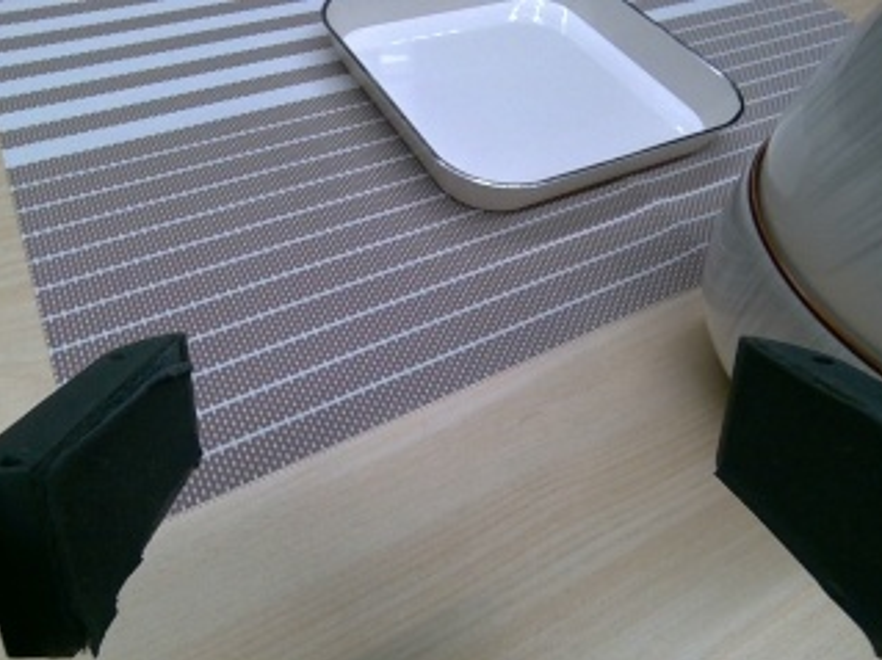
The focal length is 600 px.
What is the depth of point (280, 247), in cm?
21.1
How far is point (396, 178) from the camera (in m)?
0.237
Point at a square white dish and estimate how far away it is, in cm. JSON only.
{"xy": [540, 95], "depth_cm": 27.4}
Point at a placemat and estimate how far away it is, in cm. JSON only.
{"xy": [239, 216], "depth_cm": 21.7}
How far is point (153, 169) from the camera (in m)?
0.227
